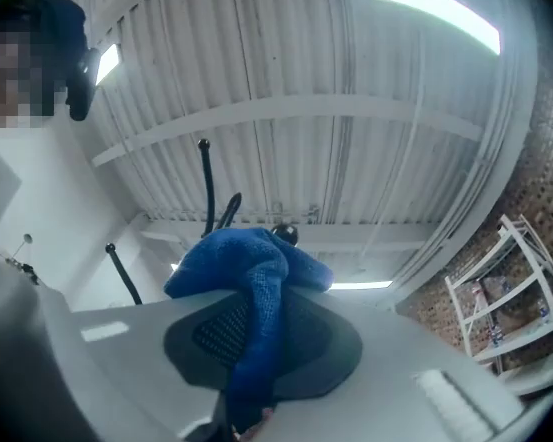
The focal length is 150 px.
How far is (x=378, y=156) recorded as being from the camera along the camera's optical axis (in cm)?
139.8

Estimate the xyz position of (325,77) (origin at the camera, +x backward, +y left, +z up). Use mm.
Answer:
(-962, -448, 1232)

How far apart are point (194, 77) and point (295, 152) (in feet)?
4.29

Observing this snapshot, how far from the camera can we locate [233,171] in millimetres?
1739

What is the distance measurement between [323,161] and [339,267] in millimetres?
2223

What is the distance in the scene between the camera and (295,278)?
11.2cm

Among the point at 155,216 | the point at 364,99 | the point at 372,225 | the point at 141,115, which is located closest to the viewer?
the point at 364,99

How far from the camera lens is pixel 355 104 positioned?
88.8cm

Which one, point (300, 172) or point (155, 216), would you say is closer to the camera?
point (300, 172)

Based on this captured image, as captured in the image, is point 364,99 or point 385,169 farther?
point 385,169

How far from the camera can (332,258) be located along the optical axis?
2.72m

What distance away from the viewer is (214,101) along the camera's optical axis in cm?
116.7

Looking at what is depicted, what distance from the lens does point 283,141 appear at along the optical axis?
1.43 m

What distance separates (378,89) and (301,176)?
3.932ft

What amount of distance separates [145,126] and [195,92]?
0.90 metres

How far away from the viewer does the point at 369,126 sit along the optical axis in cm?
120.6

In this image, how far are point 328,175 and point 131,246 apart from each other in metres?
3.74

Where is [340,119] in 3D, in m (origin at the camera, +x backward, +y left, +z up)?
(-1.210, -0.624, 0.955)

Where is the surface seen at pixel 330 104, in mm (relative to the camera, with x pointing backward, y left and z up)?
(-934, -424, 876)

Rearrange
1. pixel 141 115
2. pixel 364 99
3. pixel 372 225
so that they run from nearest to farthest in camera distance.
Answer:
1. pixel 364 99
2. pixel 141 115
3. pixel 372 225

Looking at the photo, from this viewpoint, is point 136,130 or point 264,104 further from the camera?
point 136,130

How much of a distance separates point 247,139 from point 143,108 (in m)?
1.43

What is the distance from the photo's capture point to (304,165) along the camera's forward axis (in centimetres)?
159.6
